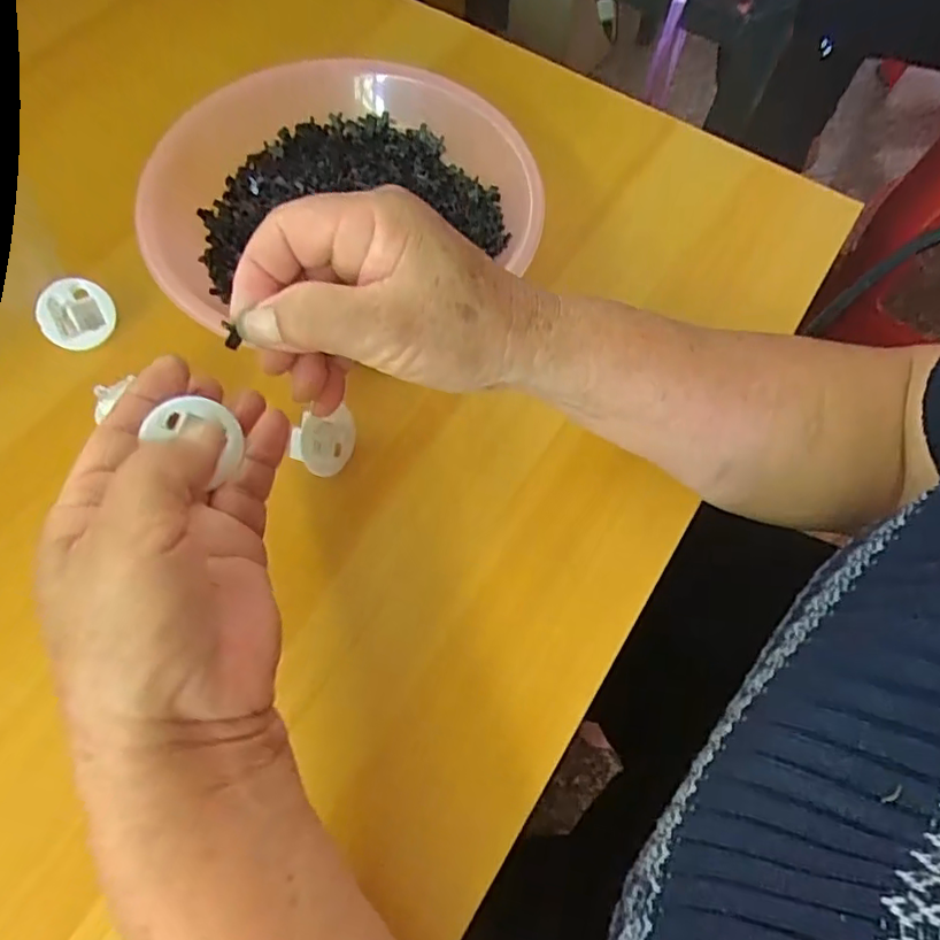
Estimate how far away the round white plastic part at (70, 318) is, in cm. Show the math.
Edge pixels: (34, 313), (117, 313)
Physical size ≈ 3.9 cm
Apparent size = 117 - 34 = 83 px
Focal length ≈ 670 px
Distance from the camera = focal length × physical size / apparent size = 670 × 3.9 / 83 = 31.5 cm
